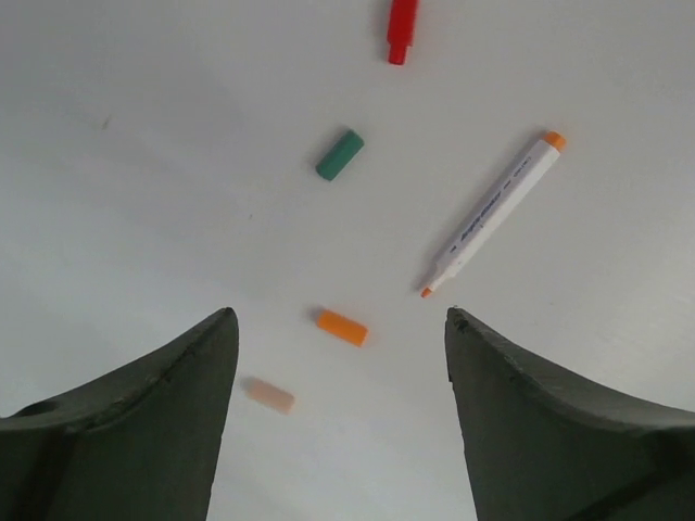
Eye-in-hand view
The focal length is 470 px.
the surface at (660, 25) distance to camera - 220mm
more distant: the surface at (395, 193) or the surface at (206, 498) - the surface at (395, 193)
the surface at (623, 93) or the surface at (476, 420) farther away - the surface at (623, 93)
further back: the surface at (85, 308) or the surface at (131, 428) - the surface at (85, 308)
